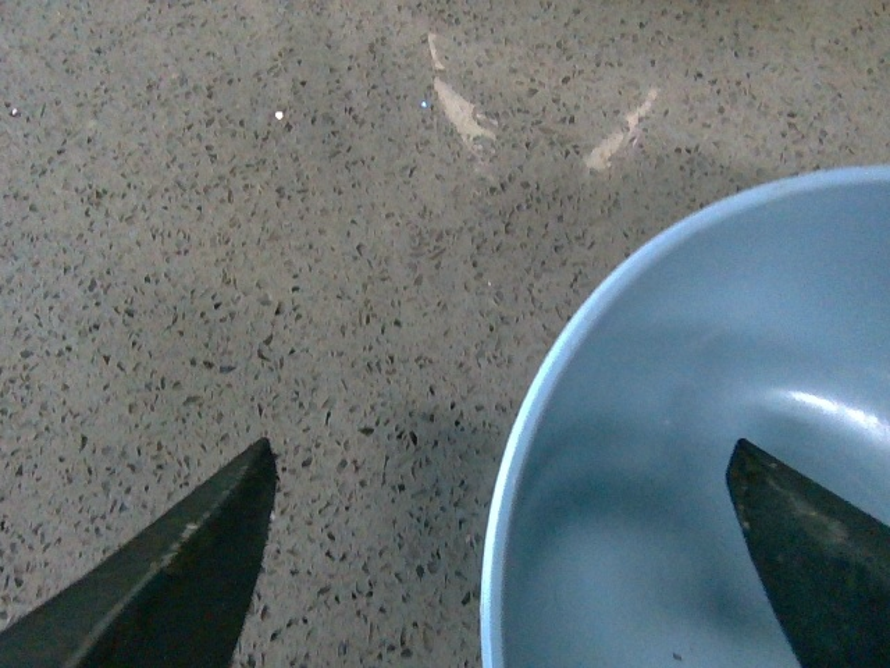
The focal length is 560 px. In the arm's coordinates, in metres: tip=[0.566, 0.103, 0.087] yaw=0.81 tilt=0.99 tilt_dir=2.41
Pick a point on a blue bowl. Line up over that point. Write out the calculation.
Blue bowl: pixel (743, 327)
Spot straight below the gripper: (493, 459)
Gap right in the picture ≈ 0.052 m
Gap up in the picture ≈ 0.029 m
Picture right, in the arm's axes = (cos(yaw), sin(yaw)) = (cos(0.81), sin(0.81)) = (0.689, 0.724)
Picture up, in the arm's axes = (-sin(yaw), cos(yaw)) = (-0.724, 0.689)
Move = gap right × picture right + gap up × picture up = 0.052 × (0.689, 0.724) + 0.029 × (-0.724, 0.689) = (0.015, 0.058) m
New position = tip + move = (0.566, 0.103) + (0.015, 0.058) = (0.581, 0.161) m
Length of the move = √(0.015² + 0.058²) = 0.060 m
Lined up before the move (within 0.02 m)? 0.060 ≥ 0.02, so no
